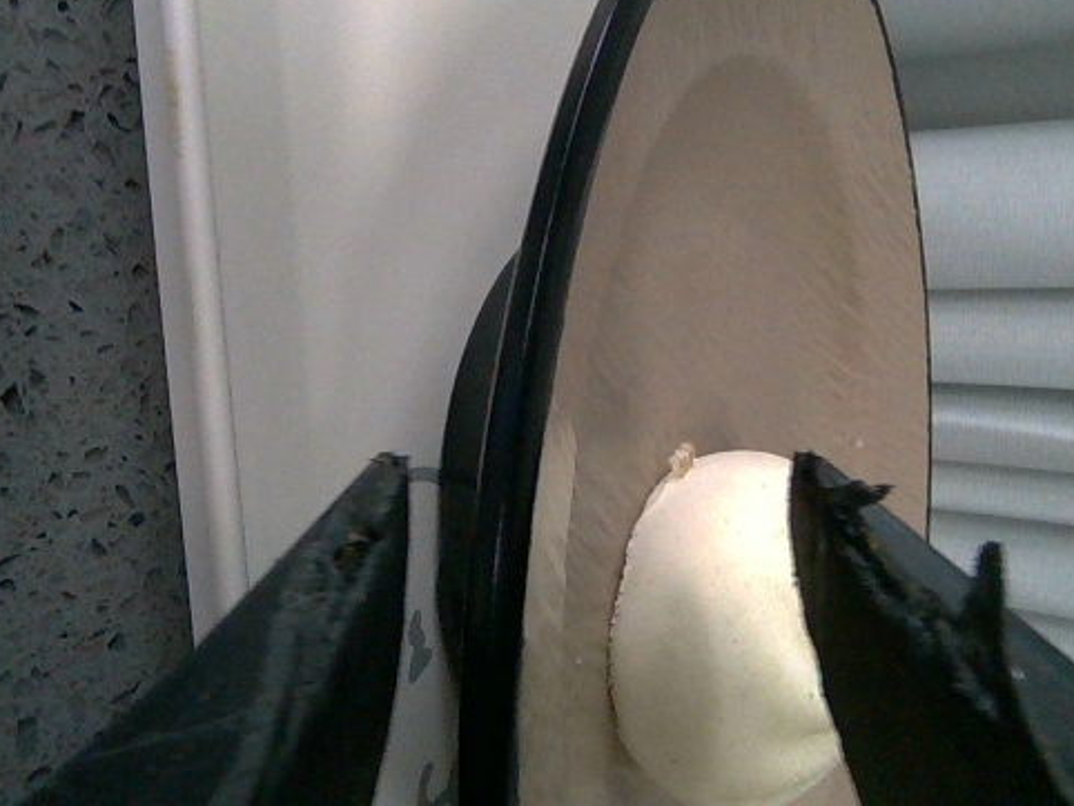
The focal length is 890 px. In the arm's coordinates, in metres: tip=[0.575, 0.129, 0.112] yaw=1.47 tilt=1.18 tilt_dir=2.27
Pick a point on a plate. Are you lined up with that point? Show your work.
Plate: pixel (760, 248)
Where the gripper would land, going straight down: (316, 474)
Error right in the picture ≈ 0.103 m
Error up in the picture ≈ 0.050 m
Picture right, in the arm's axes = (cos(yaw), sin(yaw)) = (cos(1.47), sin(1.47)) = (0.101, 0.995)
Picture up, in the arm's axes = (-sin(yaw), cos(yaw)) = (-0.995, 0.101)
Move = error right * picture right + error up * picture up = 0.103 * (0.101, 0.995) + 0.050 * (-0.995, 0.101) = (-0.039, 0.108) m
Target = tip + move = (0.575, 0.129) + (-0.039, 0.108) = (0.536, 0.237) m
Distance to move = sqrt((-0.039)^2 + 0.108^2) = 0.115 m
Lined up (within 0.02 m)? 0.115 >= 0.02, so no
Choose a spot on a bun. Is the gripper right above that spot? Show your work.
Bun: pixel (723, 617)
Where the gripper would land, going straight down: (316, 474)
Error right in the picture ≈ 0.045 m
Error up in the picture ≈ -0.022 m
Picture right, in the arm's axes = (cos(yaw), sin(yaw)) = (cos(1.47), sin(1.47)) = (0.101, 0.995)
Picture up, in the arm's axes = (-sin(yaw), cos(yaw)) = (-0.995, 0.101)
Move = error right * picture right + error up * picture up = 0.045 * (0.101, 0.995) + (-0.022) * (-0.995, 0.101) = (0.026, 0.043) m
Target = tip + move = (0.575, 0.129) + (0.026, 0.043) = (0.601, 0.172) m
Distance to move = sqrt(0.026^2 + 0.043^2) = 0.050 m
Lined up (within 0.02 m)? 0.050 >= 0.02, so no
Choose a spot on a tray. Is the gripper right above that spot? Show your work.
Tray: pixel (357, 72)
Where the gripper would land, going straight down: (316, 474)
Error right in the picture ≈ 0.000 m
Error up in the picture ≈ 0.057 m
Picture right, in the arm's axes = (cos(yaw), sin(yaw)) = (cos(1.47), sin(1.47)) = (0.101, 0.995)
Picture up, in the arm's axes = (-sin(yaw), cos(yaw)) = (-0.995, 0.101)
Move = error right * picture right + error up * picture up = 0.000 * (0.101, 0.995) + 0.057 * (-0.995, 0.101) = (-0.057, 0.006) m
Target = tip + move = (0.575, 0.129) + (-0.057, 0.006) = (0.518, 0.135) m
Distance to move = sqrt((-0.057)^2 + 0.006^2) = 0.057 m
Lined up (within 0.02 m)? 0.057 >= 0.02, so no
